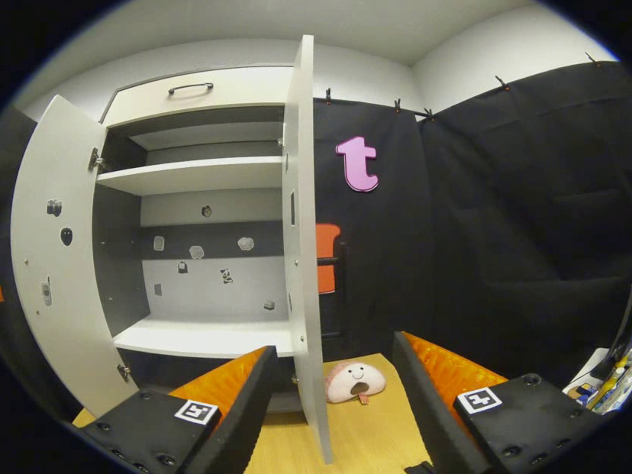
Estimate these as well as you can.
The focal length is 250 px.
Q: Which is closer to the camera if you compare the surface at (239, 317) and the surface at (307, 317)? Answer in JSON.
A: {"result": "surface at (307, 317)"}
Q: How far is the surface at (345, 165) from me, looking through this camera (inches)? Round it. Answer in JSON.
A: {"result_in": 42}
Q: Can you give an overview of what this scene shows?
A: A white cabinet with shelves stands on a wooden surface, with small stickers on its inside surfaces. Black cloth hangs around it, with a pink letter and an orange item to the right of the cabinet. A plush toy with a smiling face sits nearby, and two black and orange gripper fingers reach in from the bottom.
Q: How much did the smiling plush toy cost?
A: The photo can't tell us its price.
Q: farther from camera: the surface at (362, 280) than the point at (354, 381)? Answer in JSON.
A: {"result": true}
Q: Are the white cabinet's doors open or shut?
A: They are open.
